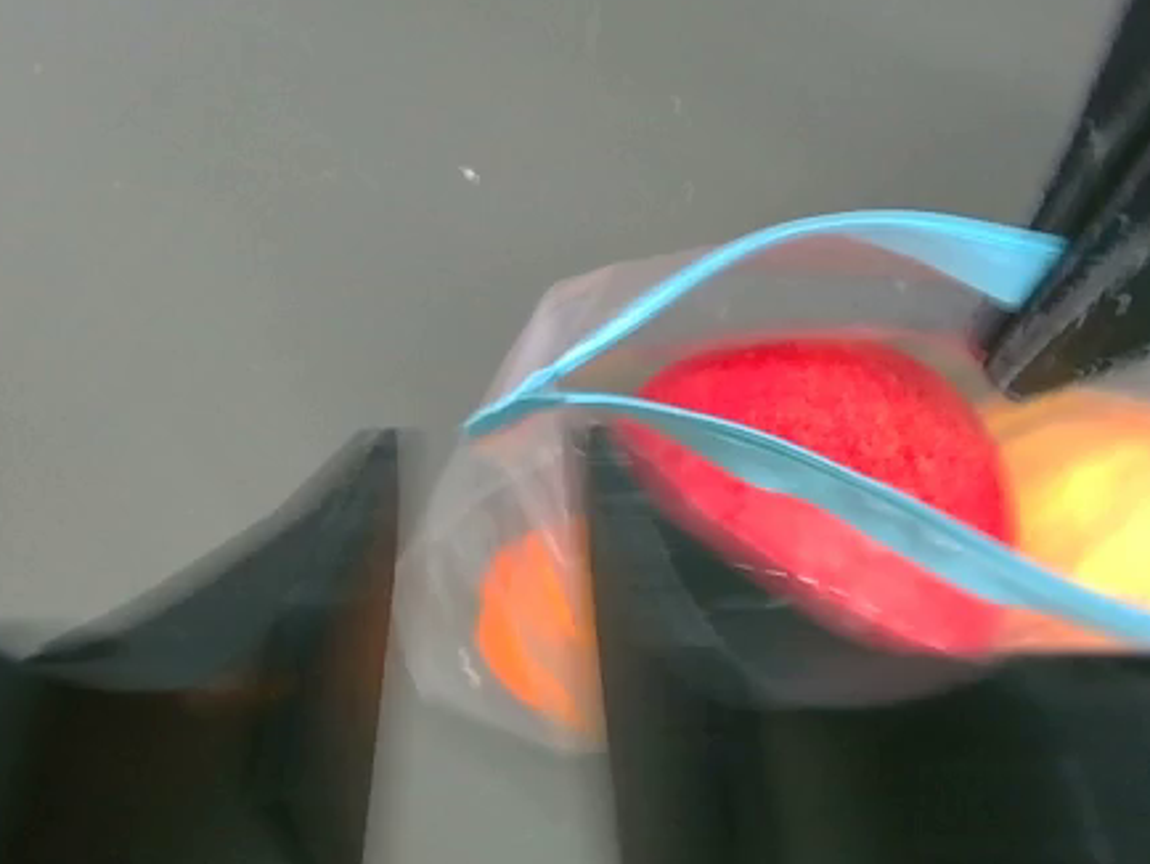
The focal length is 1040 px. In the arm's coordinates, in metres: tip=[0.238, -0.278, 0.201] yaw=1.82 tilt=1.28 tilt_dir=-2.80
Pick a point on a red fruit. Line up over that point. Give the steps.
Red fruit: at (859, 404)
Going straight down, the gripper lands at: (685, 605)
Error right in the image ≈ 0.053 m
Error up in the image ≈ 0.012 m
Image right, in the arm's axes = (cos(yaw), sin(yaw)) = (cos(1.82), sin(1.82)) = (-0.247, 0.969)
Image up, in the arm's axes = (-sin(yaw), cos(yaw)) = (-0.969, -0.247)
Move = error right × image right + error up × image up = 0.053 × (-0.247, 0.969) + 0.012 × (-0.969, -0.247) = (-0.025, 0.048) m
Target = tip + move = (0.238, -0.278) + (-0.025, 0.048) = (0.213, -0.230) m
Length of the move = √((-0.025)² + 0.048²) = 0.054 m
Lined up before moving (within 0.02 m)? 0.054 ≥ 0.02, so no
